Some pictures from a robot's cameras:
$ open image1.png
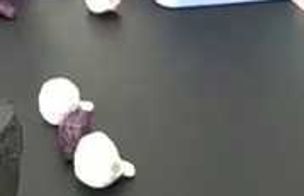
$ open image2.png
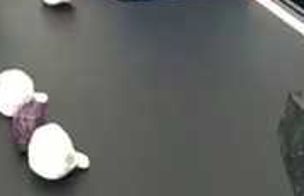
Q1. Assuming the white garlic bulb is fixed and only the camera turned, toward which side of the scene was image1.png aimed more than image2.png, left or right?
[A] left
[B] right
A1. A

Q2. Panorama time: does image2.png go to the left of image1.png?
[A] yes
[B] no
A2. B

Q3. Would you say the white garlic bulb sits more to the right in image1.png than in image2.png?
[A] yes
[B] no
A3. A

